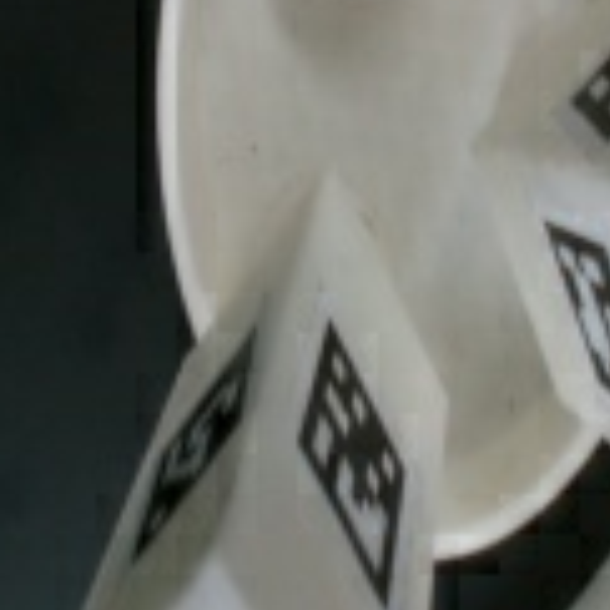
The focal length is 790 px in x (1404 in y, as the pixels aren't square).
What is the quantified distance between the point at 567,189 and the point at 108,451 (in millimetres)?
124

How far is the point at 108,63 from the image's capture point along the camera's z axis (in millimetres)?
182

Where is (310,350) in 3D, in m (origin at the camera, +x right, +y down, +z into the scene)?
(0.001, 0.004, 0.120)

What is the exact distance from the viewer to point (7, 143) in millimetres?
187

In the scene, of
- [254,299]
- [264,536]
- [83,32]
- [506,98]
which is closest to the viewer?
[264,536]

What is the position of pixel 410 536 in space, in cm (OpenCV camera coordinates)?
(1.7, 2.1, 12.6)

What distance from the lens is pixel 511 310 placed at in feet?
0.58

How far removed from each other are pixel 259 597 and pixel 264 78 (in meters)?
0.09

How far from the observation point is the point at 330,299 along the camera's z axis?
0.13 meters

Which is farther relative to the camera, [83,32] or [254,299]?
[83,32]

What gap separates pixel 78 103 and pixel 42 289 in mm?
27

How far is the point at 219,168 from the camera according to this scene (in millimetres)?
172

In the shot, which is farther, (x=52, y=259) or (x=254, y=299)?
(x=52, y=259)

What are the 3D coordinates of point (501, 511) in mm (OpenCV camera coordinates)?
(41, 24, 162)

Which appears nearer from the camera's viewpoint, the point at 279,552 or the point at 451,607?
the point at 279,552

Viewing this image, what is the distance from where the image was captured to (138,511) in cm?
12.5

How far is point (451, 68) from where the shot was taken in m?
0.17

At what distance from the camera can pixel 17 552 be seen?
205mm

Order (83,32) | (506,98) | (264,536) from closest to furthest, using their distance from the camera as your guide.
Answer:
(264,536), (506,98), (83,32)

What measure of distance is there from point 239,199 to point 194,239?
18mm

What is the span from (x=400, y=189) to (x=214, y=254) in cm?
4.1

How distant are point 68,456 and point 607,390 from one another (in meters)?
0.13

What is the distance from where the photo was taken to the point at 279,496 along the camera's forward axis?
0.10m
